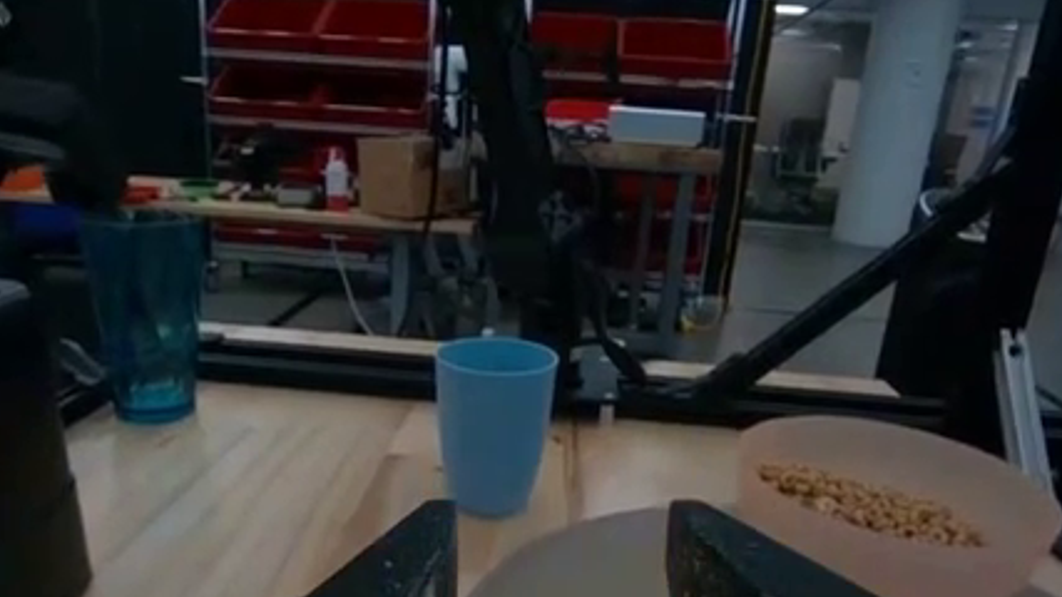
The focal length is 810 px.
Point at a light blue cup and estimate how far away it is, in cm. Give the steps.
Pixel: (493, 486)
Edges: (496, 337), (496, 516)
Size in the image = 516 - 337 = 179 px
True size: about 11.9 cm
Depth = focal length * true size / size in the image = 810 * 11.9 / 179 = 53.8 cm
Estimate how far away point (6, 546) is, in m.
0.347
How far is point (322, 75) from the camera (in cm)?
331.3
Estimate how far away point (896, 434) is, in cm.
55.1
